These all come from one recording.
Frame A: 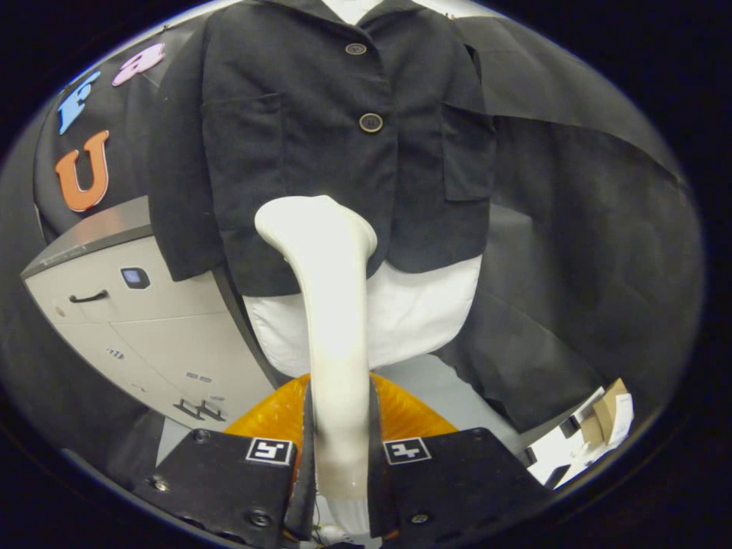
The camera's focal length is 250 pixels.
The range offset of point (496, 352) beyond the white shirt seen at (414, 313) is 59.9 centimeters.
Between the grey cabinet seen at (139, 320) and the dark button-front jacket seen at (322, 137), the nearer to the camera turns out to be the dark button-front jacket.
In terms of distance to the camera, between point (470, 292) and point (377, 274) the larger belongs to point (470, 292).
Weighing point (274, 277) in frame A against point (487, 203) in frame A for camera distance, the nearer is point (274, 277) in frame A.
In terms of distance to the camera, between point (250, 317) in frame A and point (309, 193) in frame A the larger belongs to point (250, 317) in frame A.
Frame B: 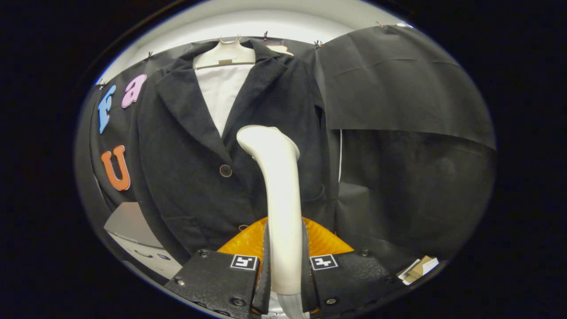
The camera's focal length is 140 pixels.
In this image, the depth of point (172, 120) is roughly 15.4 centimeters.
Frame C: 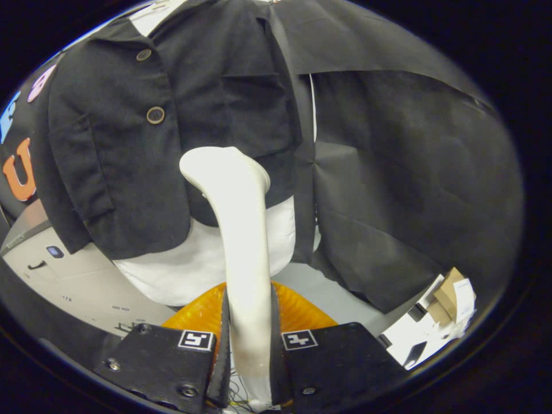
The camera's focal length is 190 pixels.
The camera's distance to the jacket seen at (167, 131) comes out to 17.1 centimeters.
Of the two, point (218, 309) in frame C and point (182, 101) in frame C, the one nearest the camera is point (218, 309) in frame C.
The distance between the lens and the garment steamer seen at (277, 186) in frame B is 12.7 centimeters.
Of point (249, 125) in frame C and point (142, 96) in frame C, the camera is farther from point (249, 125) in frame C.
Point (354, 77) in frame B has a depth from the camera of 55.2 centimeters.
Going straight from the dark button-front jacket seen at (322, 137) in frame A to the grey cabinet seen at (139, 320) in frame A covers 38.0 centimeters.
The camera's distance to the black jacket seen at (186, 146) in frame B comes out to 16.9 centimeters.
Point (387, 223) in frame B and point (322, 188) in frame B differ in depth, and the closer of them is point (322, 188) in frame B.
